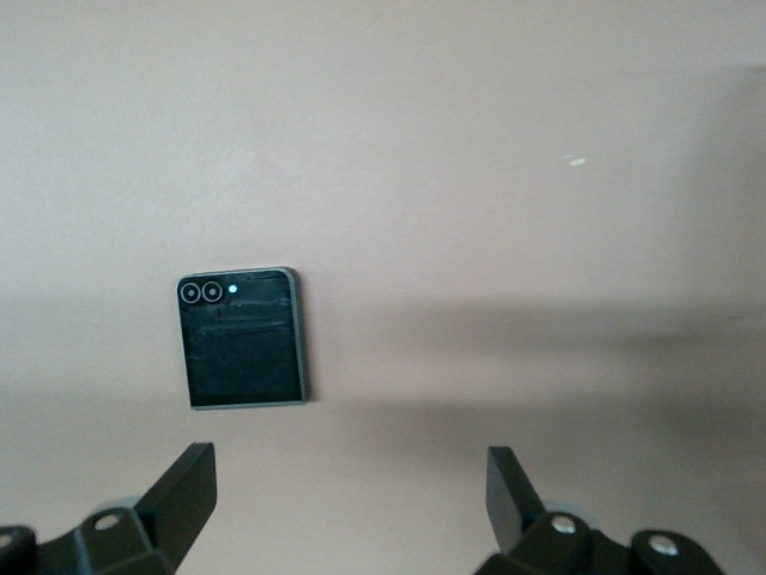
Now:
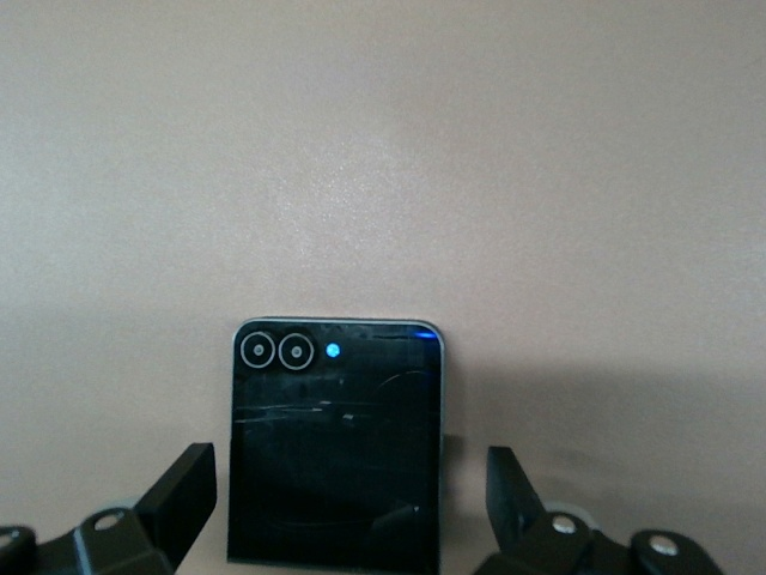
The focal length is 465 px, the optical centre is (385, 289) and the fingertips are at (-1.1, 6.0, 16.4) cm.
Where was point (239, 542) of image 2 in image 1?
[197, 398]
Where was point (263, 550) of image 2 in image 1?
[209, 403]
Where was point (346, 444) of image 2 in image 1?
[247, 339]
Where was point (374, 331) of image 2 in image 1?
[253, 275]
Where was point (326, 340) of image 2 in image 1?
[228, 283]
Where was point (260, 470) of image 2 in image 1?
[202, 358]
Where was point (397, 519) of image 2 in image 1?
[280, 379]
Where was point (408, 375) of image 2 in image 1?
[275, 298]
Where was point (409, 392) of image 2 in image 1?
[276, 307]
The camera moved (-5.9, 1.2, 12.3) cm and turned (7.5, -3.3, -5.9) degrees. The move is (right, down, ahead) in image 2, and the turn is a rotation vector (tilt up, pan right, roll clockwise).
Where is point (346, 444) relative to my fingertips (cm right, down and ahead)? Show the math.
Match in image 1: (247, 339)
Lens distortion: small
Without the rotation = (247, 339) rotated by (-7.5, 3.3, 5.9) degrees = (266, 387)
Shift in x = 266 - 346 = -80 px
Pixels from centre = 266 - 385 = -119 px
Depth = (focal length * move right - pixels from centre * move ahead) / shift = (465 * (-5.9) - (-119) * 12.3) / (-80) = (-2743.5 - (-1463.7)) / (-80) = -1279.8 / (-80) = 16.0 cm
Right of the camera = (x - centre x) * depth / focal length = (346 - 385) * 16.0 / 465 = -1.3 cm
Down from the camera = (y - centre y) * depth / focal length = (444 - 289) * 16.0 / 465 = 5.3 cm
Offset = (right, down, depth) - fingertips = (-1.3, 5.3, 16.0) - (-1.1, 6.0, 16.4) = (-0.2, -0.7, -0.4) cm
Between the fingers? yes
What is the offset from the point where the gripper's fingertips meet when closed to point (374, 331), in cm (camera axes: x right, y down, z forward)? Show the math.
Match in image 1: (253, 275)
Lens distortion: small
Without the rotation = (253, 275) rotated by (-7.5, 3.3, 5.9) degrees = (280, 324)
Shift in x = 280 - 374 = -94 px
Pixels from centre = 280 - 385 = -105 px
Depth = (focal length * move right - pixels from centre * move ahead) / shift = (465 * (-5.9) - (-105) * 12.3) / (-94) = (-2743.5 - (-1291.5)) / (-94) = -1452 / (-94) = 15.4 cm
Right of the camera = (x - centre x) * depth / focal length = (374 - 385) * 15.4 / 465 = -0.4 cm
Down from the camera = (y - centre y) * depth / focal length = (331 - 289) * 15.4 / 465 = 1.4 cm
Offset = (right, down, depth) - fingertips = (-0.4, 1.4, 15.4) - (-1.1, 6.0, 16.4) = (0.7, -4.6, -1.0) cm
Between the fingers? no
